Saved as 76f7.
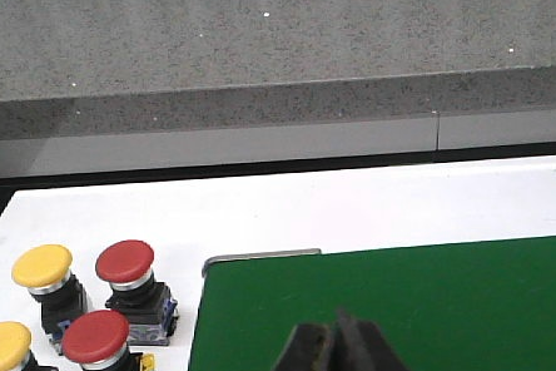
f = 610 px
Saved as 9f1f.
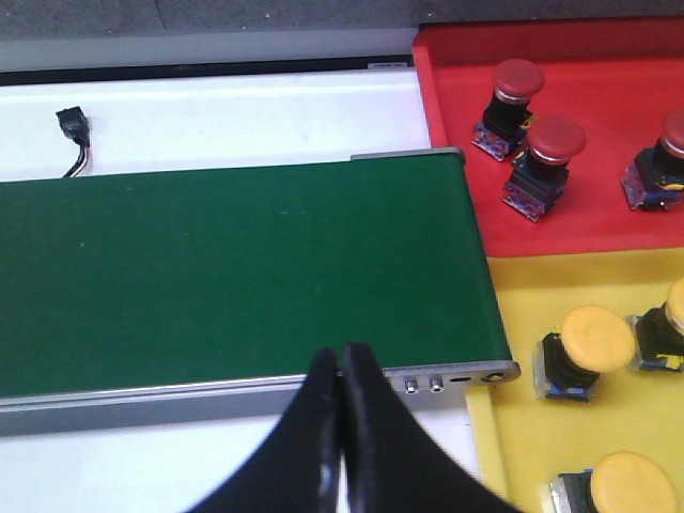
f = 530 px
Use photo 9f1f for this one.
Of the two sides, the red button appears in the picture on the right.
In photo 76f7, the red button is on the left.
